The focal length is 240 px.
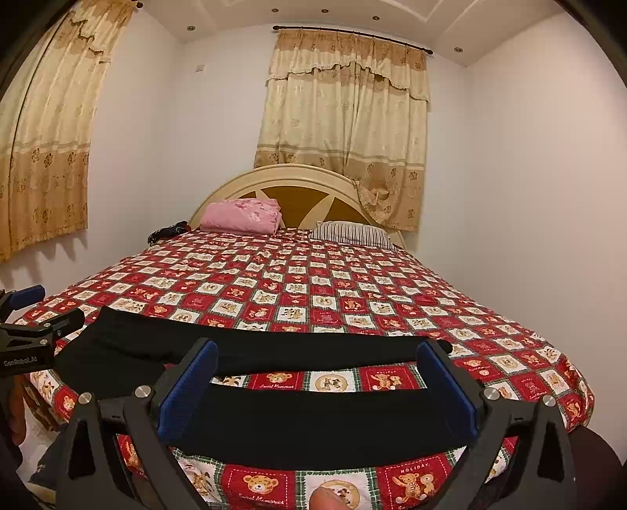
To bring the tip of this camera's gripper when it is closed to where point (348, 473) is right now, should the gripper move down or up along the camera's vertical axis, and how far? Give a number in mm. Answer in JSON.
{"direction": "down", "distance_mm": 207}

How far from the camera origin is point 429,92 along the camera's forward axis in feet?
5.376

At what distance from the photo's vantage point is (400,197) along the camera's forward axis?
1926 millimetres

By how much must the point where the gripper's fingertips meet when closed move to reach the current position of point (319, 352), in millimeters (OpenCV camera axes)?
(5, 119, 312)

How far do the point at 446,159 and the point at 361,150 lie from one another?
2.653ft

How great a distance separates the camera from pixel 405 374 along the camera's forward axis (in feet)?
1.236

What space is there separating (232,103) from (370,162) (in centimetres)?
139.5

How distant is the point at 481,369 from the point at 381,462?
279mm

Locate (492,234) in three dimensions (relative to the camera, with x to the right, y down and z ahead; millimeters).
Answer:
(1327, -270, 1440)

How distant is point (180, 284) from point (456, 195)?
226.4cm

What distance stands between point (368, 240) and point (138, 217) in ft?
6.852

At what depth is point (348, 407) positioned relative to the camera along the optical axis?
30.5 cm

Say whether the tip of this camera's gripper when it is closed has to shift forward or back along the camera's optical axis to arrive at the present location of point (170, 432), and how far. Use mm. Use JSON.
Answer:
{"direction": "back", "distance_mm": 70}

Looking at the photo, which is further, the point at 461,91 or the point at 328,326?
the point at 461,91

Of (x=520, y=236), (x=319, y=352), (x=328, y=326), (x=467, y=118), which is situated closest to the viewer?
(x=319, y=352)

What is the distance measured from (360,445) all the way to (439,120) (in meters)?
2.464

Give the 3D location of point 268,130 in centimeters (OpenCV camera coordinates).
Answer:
(-40.8, -119.7, 179.9)

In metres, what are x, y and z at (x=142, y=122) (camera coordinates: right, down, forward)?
(-1.606, -1.367, 1.470)

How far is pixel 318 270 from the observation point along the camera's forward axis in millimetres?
1031

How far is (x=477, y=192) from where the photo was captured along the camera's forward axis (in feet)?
5.302

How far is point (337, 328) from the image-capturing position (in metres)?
0.588

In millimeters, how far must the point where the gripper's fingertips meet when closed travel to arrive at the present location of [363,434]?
229

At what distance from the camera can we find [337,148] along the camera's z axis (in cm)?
189.0

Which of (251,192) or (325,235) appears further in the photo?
(251,192)

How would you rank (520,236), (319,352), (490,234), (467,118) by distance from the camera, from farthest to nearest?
1. (467,118)
2. (490,234)
3. (520,236)
4. (319,352)

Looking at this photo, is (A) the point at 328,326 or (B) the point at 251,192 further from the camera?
(B) the point at 251,192

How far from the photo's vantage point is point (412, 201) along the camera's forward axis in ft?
6.348
